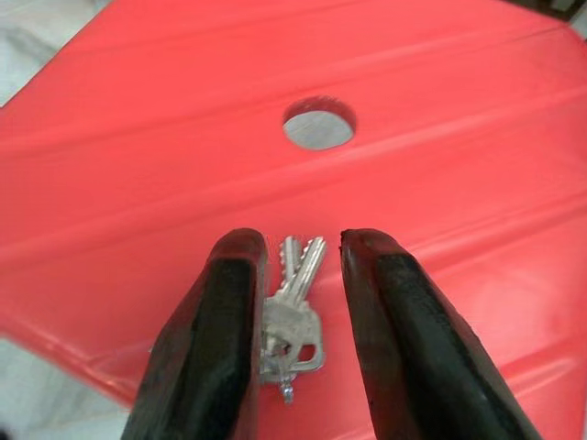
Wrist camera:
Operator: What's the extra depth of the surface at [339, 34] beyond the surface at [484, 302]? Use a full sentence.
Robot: Depth-wise, the surface at [339, 34] exceeds the surface at [484, 302] by 5.3 centimeters.
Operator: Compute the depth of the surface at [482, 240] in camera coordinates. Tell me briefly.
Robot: The camera depth at the surface at [482, 240] is 13.4 centimeters.
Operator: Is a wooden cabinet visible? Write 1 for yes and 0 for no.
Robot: 0
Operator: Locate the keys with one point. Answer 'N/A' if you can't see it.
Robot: [293, 307]
